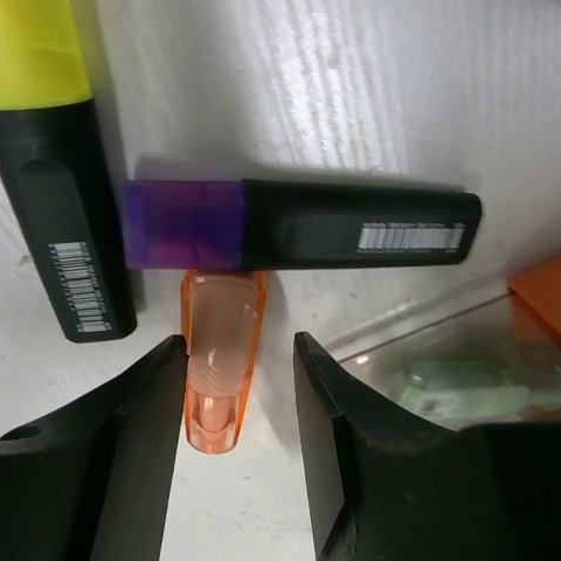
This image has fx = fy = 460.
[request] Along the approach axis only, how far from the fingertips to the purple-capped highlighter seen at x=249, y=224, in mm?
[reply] 11 mm
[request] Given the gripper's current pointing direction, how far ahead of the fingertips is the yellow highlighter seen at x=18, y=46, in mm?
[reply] 19 mm
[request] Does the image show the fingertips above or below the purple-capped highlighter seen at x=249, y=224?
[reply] Below
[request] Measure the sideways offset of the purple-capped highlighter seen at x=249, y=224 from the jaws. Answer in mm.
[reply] Right by 4 mm
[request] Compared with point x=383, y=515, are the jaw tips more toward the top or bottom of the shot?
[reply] Top
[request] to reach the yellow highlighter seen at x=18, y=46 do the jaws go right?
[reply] No
